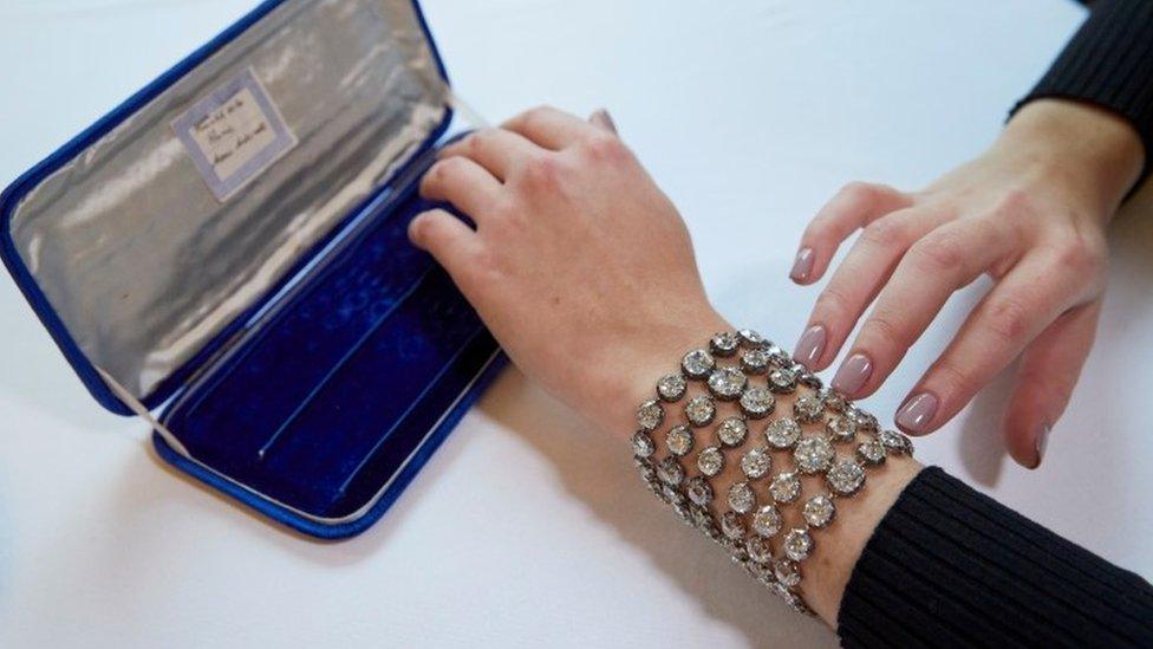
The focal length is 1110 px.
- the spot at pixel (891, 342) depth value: 13 inches
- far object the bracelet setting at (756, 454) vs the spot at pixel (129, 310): the spot at pixel (129, 310)
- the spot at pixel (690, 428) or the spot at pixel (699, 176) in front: the spot at pixel (690, 428)
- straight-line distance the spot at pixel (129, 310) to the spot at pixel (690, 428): 7 inches
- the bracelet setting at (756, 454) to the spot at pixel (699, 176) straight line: 7 inches
